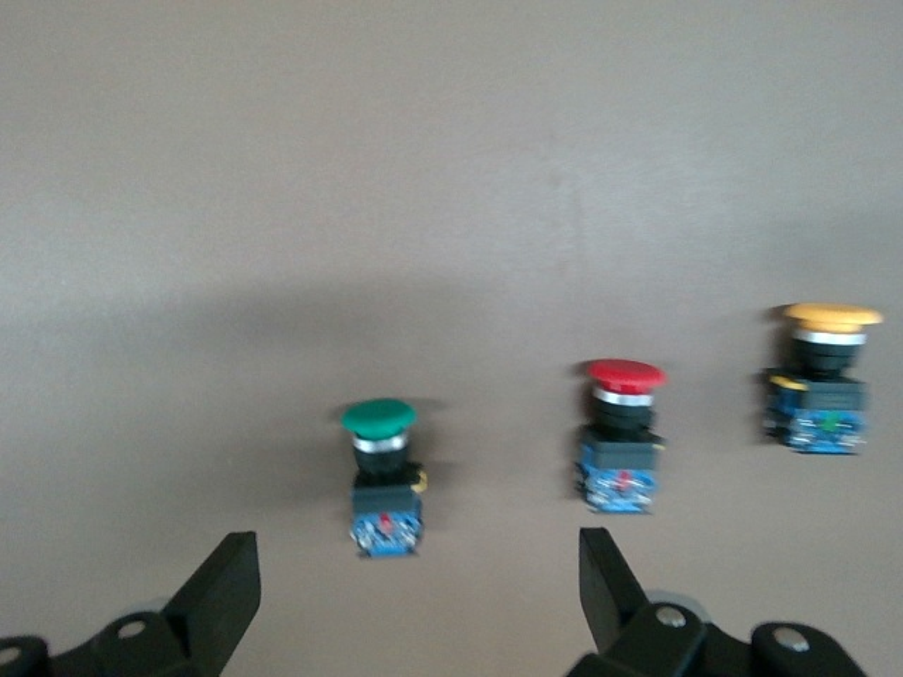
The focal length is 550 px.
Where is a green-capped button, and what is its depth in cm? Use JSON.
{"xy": [377, 419], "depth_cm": 27.7}
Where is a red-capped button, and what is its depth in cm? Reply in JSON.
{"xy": [625, 377], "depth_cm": 27.5}
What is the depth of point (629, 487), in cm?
28.4
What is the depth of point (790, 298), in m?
0.30
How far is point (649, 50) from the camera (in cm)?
27.9
